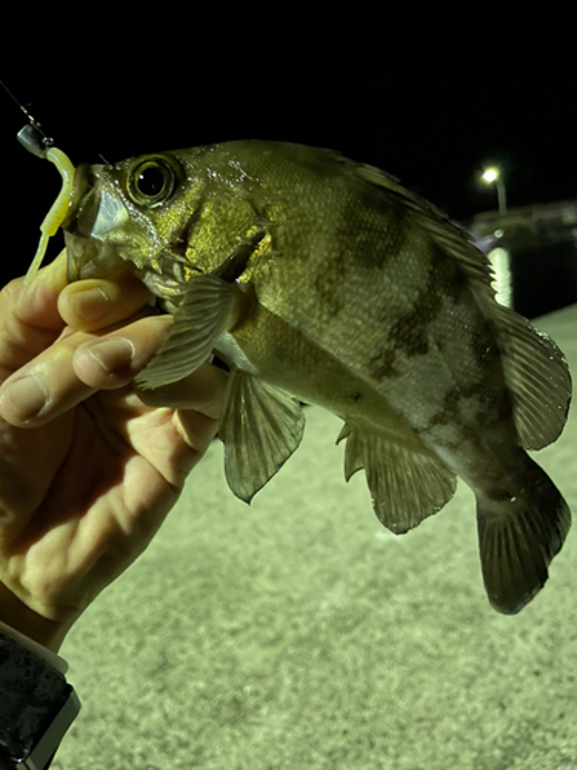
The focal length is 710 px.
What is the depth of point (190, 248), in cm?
23.1
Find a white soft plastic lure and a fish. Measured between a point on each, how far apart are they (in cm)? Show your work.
White soft plastic lure: pixel (56, 208), depth ≈ 22.8 cm
Fish: pixel (339, 334), depth ≈ 23.4 cm
Difference across the image ≈ 10.0 cm
Depth difference = 23.4 - 22.8 = 0.6 cm
Distance = sqrt(difference across the image^2 + depth difference^2) = sqrt(10.0^2 + 0.6^2) = 10.0 cm
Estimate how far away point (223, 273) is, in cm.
22.9
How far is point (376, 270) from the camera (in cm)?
23.2
